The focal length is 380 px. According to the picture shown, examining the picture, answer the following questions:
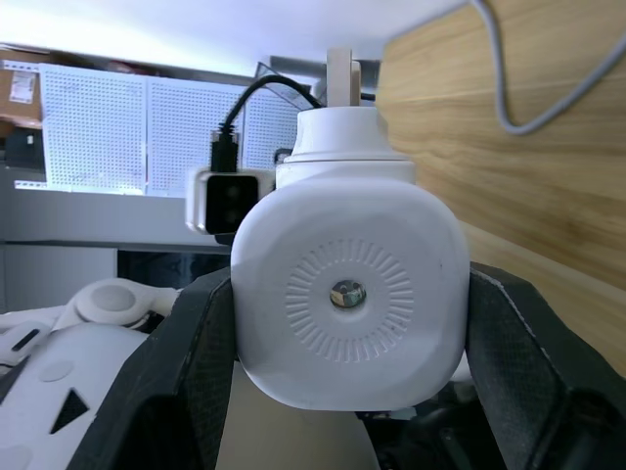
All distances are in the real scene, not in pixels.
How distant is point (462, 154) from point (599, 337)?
230mm

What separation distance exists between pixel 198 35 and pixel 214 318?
979 mm

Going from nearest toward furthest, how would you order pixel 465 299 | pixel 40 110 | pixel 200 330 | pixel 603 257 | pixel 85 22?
pixel 200 330
pixel 465 299
pixel 603 257
pixel 85 22
pixel 40 110

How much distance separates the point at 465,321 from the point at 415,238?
0.082ft

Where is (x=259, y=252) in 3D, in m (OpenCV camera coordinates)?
(-0.012, 0.003, 0.087)

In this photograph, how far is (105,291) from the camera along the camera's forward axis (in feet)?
1.17

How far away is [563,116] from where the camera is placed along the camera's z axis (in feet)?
0.95

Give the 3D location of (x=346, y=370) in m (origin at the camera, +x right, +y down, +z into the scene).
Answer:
(0.008, 0.032, 0.094)

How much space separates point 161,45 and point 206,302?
122.6cm

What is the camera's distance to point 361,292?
0.09m

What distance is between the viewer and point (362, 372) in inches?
3.68

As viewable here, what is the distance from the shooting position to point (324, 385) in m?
0.09

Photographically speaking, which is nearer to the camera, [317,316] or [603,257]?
[317,316]

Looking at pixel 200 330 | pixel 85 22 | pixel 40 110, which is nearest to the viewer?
pixel 200 330

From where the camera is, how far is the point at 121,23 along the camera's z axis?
2.741ft

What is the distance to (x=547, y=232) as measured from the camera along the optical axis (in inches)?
11.69

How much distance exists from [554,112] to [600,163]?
6.1cm

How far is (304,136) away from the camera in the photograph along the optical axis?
0.10m

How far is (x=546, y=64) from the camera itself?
30.9 centimetres

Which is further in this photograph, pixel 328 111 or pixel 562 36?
pixel 562 36

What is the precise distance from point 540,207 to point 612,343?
0.11 m

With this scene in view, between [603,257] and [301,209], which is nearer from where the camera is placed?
[301,209]

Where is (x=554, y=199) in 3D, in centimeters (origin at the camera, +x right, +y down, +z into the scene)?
(18.6, -3.0, 29.3)
